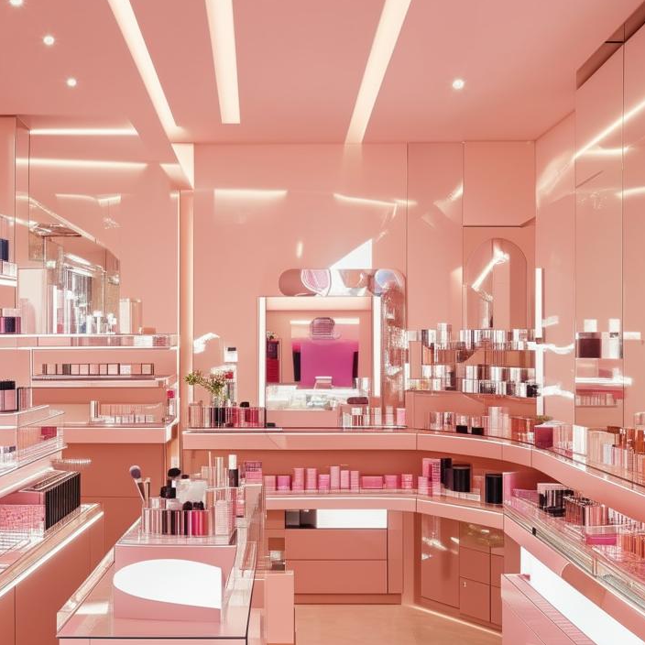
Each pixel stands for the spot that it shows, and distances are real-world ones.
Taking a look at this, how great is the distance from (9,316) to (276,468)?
255 centimetres

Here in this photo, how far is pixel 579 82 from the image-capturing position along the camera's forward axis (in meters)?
4.93

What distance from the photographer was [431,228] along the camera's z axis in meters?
6.44

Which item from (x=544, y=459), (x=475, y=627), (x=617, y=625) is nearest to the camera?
(x=617, y=625)

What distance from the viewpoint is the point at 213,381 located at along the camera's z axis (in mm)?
6319

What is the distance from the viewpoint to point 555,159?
590 cm

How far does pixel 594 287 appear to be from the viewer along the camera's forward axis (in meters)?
4.74

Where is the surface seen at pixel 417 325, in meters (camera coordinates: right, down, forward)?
(0.75, 0.03, 6.44)

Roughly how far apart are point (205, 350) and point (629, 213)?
349 centimetres

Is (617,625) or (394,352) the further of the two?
(394,352)

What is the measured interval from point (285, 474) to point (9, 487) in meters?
2.79

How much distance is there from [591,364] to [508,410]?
109 centimetres

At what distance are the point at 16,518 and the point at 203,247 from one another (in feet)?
9.64

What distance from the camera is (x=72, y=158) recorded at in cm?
632

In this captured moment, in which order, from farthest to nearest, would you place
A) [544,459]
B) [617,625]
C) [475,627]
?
[475,627] > [544,459] > [617,625]

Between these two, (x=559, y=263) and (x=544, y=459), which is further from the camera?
(x=559, y=263)

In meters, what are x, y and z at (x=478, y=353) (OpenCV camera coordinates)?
(1.18, 0.23, 6.14)

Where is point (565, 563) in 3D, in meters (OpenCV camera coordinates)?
(0.87, 0.86, 2.86)

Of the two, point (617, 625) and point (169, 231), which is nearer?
point (617, 625)

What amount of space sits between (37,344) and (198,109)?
2146mm

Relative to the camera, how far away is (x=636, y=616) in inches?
89.5

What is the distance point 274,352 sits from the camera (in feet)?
21.2

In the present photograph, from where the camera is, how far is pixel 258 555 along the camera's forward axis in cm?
331
